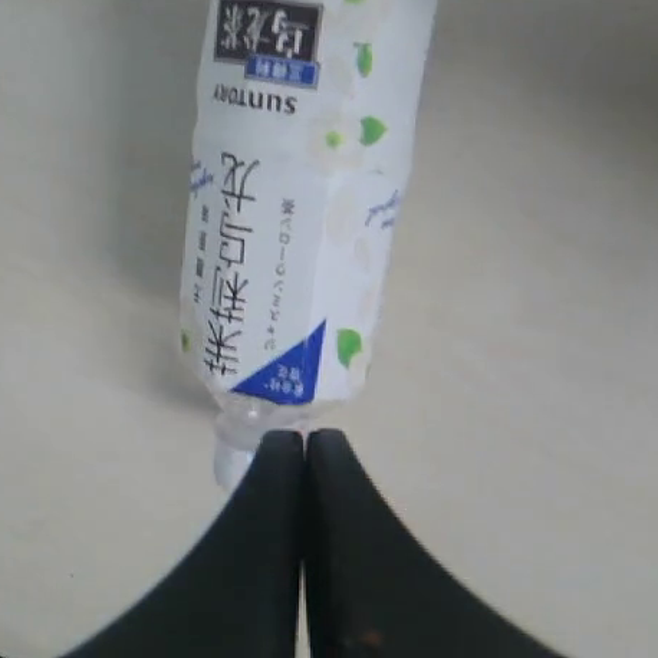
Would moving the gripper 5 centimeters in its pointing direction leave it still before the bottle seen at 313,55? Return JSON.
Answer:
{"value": true}
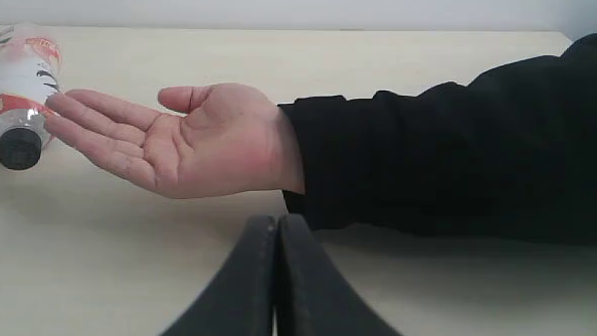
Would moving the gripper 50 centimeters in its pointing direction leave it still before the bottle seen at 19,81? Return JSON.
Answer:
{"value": false}
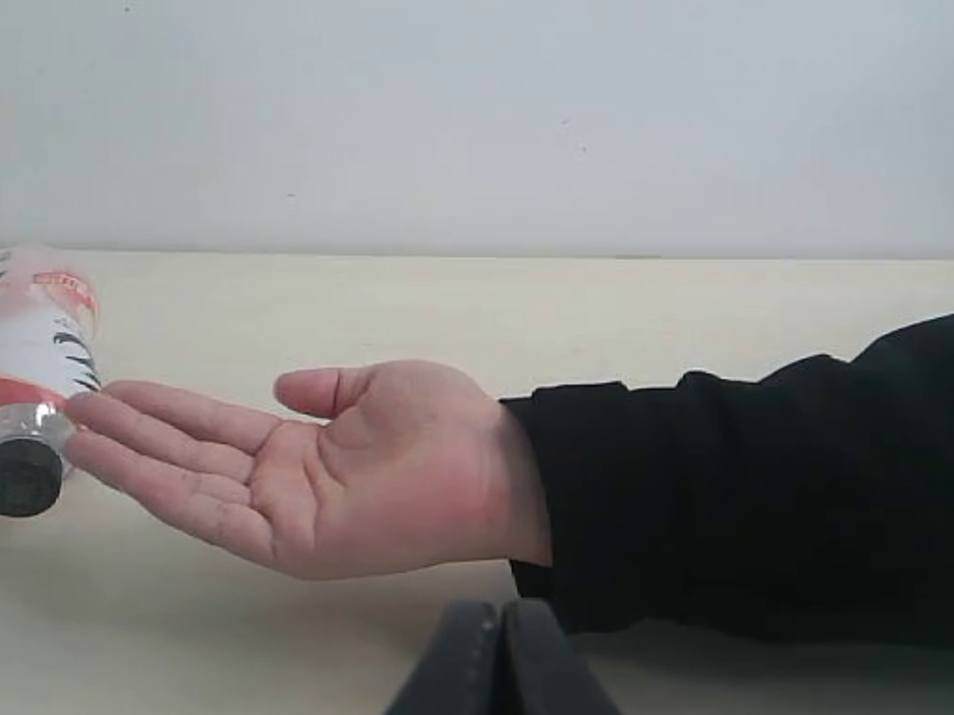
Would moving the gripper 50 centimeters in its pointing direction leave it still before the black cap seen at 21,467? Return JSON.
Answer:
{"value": false}
